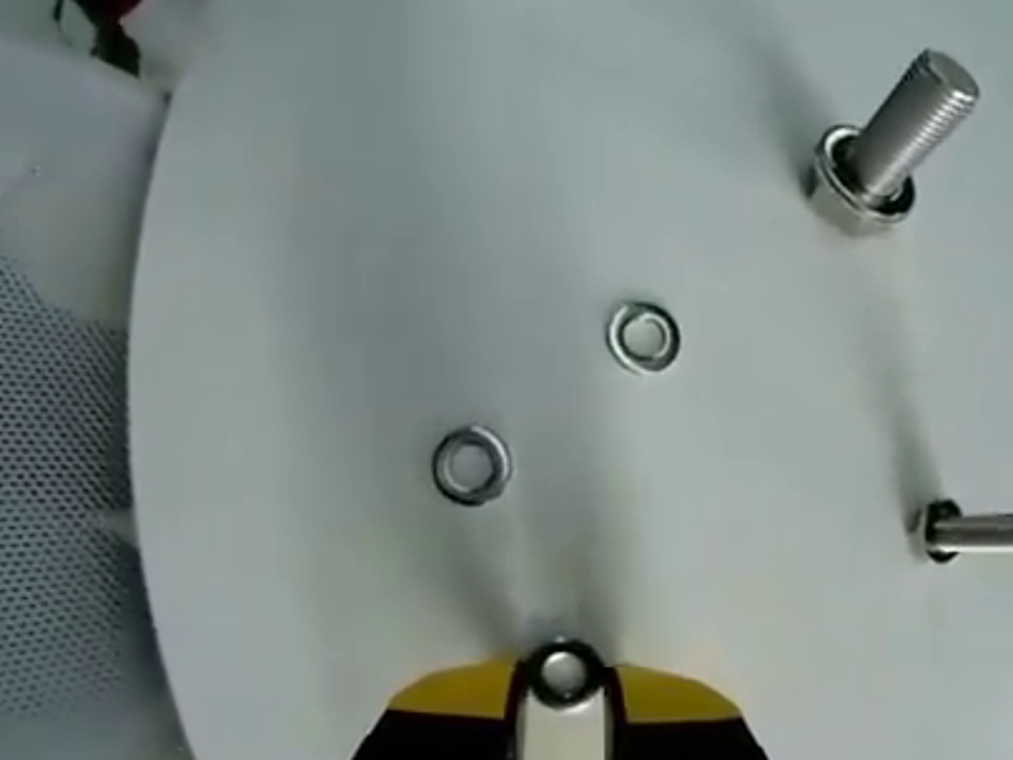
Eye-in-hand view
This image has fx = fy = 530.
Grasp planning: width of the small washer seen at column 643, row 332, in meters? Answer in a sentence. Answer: The span of the small washer seen at column 643, row 332 from edge to edge is 0.019 meters.
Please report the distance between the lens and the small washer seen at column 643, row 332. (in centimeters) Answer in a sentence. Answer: The small washer seen at column 643, row 332 sits 13.1 centimeters from the camera.
